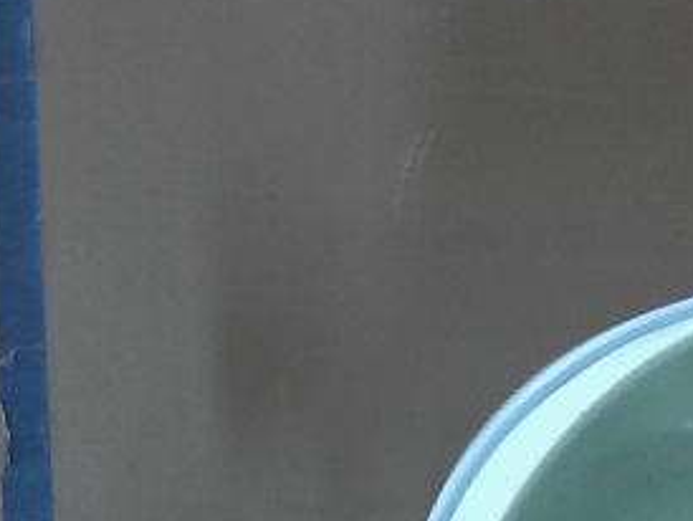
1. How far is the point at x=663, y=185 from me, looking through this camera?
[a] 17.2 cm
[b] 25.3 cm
b
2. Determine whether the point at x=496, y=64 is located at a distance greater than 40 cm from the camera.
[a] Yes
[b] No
b
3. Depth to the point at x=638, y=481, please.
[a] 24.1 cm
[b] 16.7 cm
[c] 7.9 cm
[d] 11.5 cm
a
